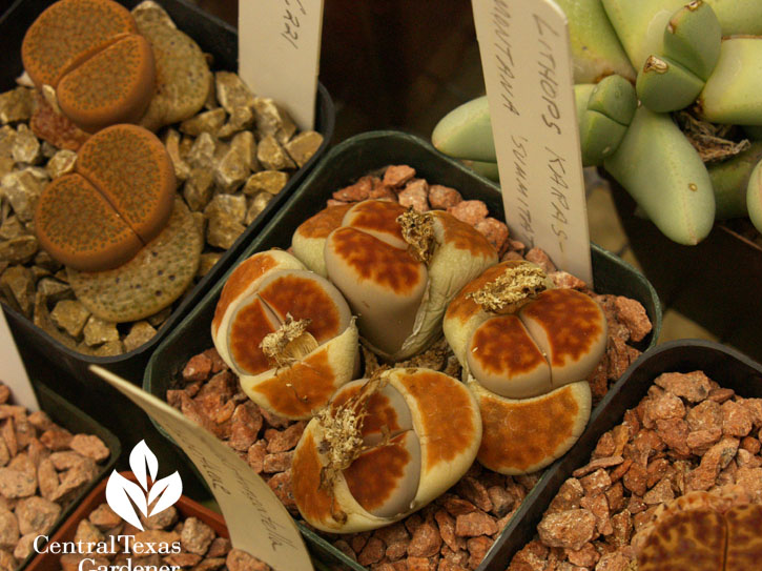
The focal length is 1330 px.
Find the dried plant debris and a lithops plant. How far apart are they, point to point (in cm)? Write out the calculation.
Dried plant debris: pixel (511, 290), depth ≈ 23.4 cm
Lithops plant: pixel (526, 362), depth ≈ 23.4 cm
Difference across the image ≈ 1.3 cm
Depth difference = 23.4 - 23.4 = 0.0 cm
Total distance = √(difference across the image² + depth difference²) = √(1.3² + 0.0²) = 1.3 cm
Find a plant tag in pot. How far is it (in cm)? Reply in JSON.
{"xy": [231, 488], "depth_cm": 23.1}
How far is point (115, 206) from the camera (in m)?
0.283
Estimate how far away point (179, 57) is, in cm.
31.6
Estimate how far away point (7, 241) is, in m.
0.294
